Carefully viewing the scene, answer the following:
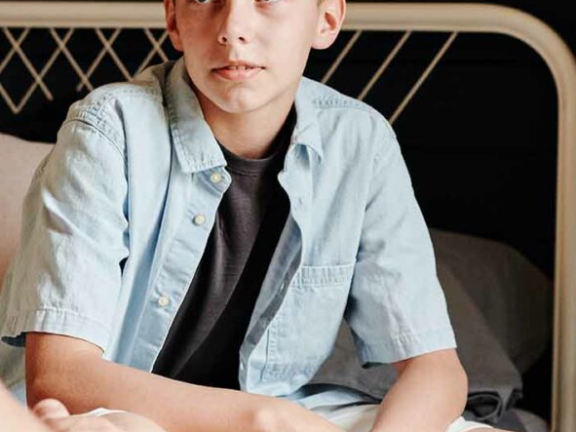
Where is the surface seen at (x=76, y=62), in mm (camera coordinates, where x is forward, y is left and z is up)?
(2451, 367, 266)

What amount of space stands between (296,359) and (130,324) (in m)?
0.20

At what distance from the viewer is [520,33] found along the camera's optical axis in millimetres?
2152

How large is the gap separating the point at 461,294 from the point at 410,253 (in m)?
0.33

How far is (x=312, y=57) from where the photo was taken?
2333mm

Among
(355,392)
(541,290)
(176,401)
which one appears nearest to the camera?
(176,401)

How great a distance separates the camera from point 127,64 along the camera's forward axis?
7.97 ft

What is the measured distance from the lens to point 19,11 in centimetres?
238

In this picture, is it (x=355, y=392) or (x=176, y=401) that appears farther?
(x=355, y=392)

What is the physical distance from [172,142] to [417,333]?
366mm

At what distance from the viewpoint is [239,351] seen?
170cm

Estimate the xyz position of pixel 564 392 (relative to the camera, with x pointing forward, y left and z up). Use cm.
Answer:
(208, -41, -26)

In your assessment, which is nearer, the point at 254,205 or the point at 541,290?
the point at 254,205

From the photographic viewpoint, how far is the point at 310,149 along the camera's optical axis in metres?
1.68

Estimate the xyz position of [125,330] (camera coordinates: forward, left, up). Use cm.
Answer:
(166, 19, -13)

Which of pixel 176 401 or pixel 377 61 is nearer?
pixel 176 401

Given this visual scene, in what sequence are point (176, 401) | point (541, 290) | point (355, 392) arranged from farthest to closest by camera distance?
point (541, 290)
point (355, 392)
point (176, 401)

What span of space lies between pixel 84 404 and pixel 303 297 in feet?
1.03

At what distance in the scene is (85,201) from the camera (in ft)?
5.13

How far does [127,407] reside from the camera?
1.49m

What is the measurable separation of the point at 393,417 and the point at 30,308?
0.41 metres

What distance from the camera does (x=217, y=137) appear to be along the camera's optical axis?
168 cm

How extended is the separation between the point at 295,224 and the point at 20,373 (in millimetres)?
366
